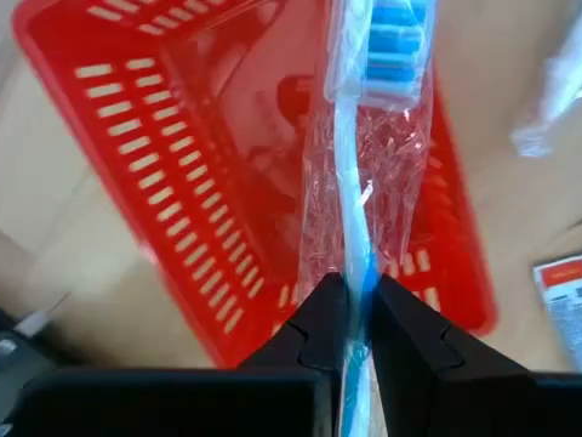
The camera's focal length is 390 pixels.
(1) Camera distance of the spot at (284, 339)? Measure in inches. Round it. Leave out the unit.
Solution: 3
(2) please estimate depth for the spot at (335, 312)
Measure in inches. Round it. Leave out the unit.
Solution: 3
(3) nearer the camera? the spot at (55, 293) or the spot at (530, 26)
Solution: spot at (530, 26)
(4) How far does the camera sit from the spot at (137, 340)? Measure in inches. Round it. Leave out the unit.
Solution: 10
